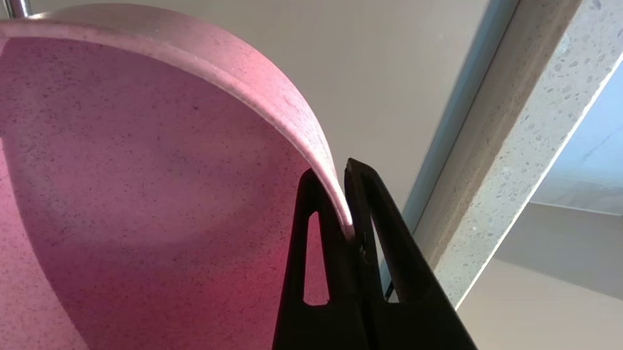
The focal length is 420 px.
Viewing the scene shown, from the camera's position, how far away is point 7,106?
13.7 cm

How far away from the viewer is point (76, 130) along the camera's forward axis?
157 millimetres

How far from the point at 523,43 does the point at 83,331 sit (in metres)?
0.265

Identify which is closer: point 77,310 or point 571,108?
point 77,310

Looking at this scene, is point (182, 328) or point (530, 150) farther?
point (530, 150)

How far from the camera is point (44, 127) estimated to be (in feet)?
0.494

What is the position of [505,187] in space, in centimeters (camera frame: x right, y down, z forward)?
(12.8, 0.9, 27.4)

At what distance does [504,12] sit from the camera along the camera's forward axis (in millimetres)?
245

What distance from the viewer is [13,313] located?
0.144 meters

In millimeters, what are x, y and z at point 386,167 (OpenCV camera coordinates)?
(56, -5, 308)

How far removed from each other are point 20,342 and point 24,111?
0.081m

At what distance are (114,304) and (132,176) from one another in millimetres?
54

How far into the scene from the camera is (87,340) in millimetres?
157

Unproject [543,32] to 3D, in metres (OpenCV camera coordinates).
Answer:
(0.126, -0.077, 0.228)

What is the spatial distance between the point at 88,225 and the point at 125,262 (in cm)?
2.2

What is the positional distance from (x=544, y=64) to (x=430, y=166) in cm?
10.4

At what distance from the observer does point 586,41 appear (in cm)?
21.8

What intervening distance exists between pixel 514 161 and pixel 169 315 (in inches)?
8.64

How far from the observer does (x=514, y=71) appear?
0.246m

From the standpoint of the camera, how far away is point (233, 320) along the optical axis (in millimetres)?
169
